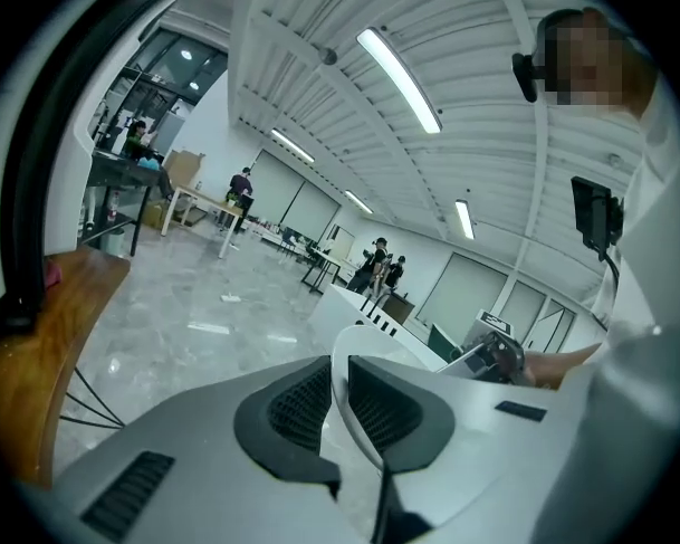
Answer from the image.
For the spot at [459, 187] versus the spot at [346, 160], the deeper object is the spot at [346, 160].
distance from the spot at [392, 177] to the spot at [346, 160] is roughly 163 centimeters
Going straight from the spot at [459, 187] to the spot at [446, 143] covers 125 centimeters.
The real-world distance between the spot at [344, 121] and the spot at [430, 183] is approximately 258 centimeters.
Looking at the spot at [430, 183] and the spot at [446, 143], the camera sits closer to the spot at [446, 143].
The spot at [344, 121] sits 310 centimeters from the camera.
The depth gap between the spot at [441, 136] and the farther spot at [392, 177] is 225 centimeters.
